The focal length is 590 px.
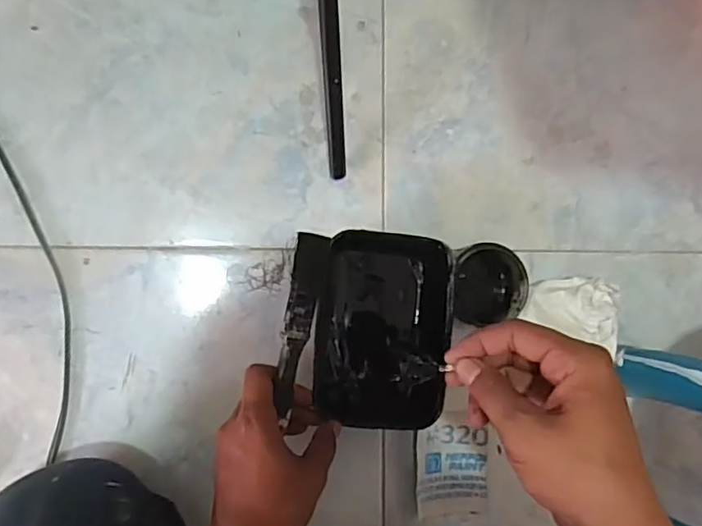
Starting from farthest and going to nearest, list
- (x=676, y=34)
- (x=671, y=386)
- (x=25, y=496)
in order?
(x=676, y=34) > (x=671, y=386) > (x=25, y=496)

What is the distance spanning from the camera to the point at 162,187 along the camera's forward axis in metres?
0.537

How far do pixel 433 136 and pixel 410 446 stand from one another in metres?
0.304

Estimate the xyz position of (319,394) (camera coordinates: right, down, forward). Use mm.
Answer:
(-29, 122, 539)

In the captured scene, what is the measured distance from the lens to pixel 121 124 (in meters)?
0.533

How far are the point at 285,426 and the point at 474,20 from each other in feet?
1.420

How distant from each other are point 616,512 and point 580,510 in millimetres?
16

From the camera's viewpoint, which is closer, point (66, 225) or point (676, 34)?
point (66, 225)

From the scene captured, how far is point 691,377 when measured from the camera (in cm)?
49.1

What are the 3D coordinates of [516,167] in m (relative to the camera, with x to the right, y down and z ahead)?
(0.167, -0.096, 0.603)

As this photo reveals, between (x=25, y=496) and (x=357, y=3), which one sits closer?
(x=25, y=496)

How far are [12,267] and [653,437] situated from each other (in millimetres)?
675

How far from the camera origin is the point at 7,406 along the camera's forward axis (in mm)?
508

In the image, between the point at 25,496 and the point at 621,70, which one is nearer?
the point at 25,496

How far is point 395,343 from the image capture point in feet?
1.841

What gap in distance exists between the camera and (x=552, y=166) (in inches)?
24.03

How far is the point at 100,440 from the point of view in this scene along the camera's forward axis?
51.9cm

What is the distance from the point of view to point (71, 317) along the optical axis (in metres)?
0.519

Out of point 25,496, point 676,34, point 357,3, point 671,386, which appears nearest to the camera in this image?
point 25,496

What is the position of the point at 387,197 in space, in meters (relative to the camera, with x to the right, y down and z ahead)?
(0.035, -0.064, 0.579)

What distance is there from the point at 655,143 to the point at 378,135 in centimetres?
29.6

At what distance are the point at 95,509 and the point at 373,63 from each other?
0.457m

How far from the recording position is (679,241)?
2.079 ft
